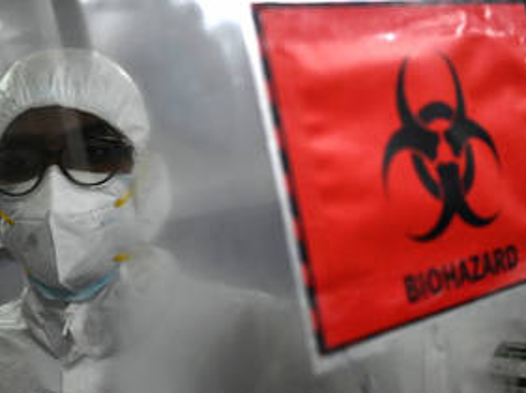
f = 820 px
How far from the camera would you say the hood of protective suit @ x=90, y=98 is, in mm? about 770 mm
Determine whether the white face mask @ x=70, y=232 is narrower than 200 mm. yes
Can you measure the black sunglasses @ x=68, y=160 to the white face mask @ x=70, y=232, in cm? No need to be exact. about 7 cm
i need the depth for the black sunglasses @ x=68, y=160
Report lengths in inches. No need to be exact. about 30 in
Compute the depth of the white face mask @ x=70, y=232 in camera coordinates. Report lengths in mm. about 777 mm
